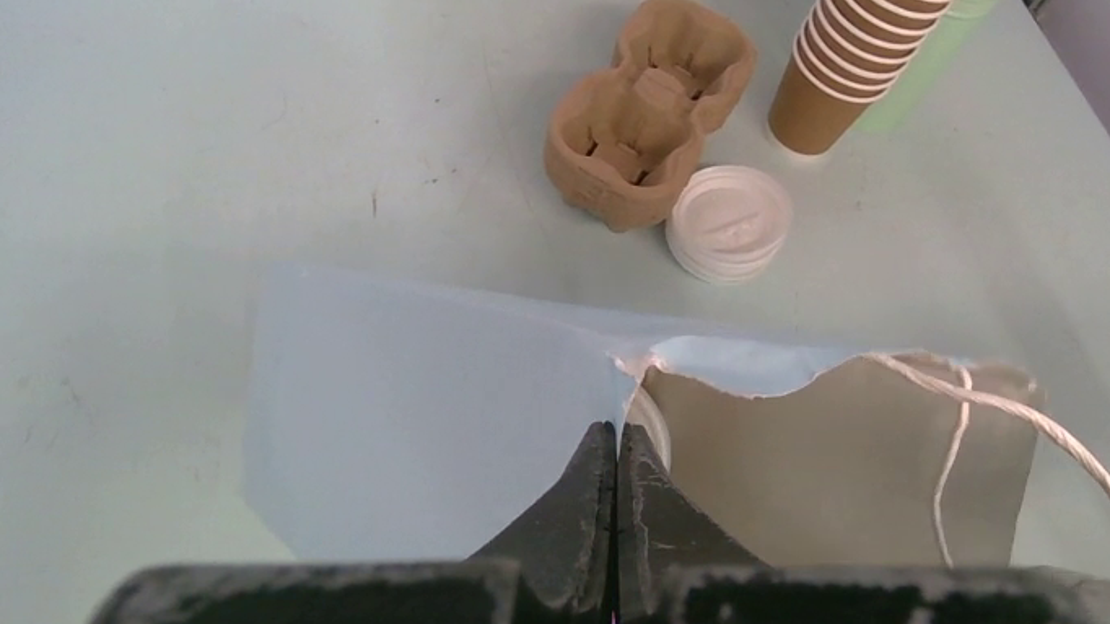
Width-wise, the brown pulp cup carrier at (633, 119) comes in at 9.8 centimetres.
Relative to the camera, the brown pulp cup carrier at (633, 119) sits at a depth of 53.9 centimetres.
